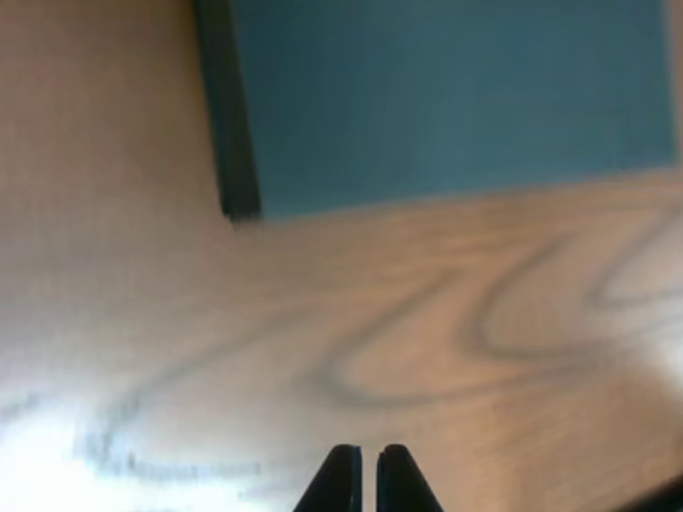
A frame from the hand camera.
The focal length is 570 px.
From the viewpoint of this photo, the surface at [259, 73] is 7.7in away.
From the viewpoint of this photo, the surface at [188, 238] is 10.9in away.
From the viewpoint of this photo, the surface at [398, 398] is 12.5in away.
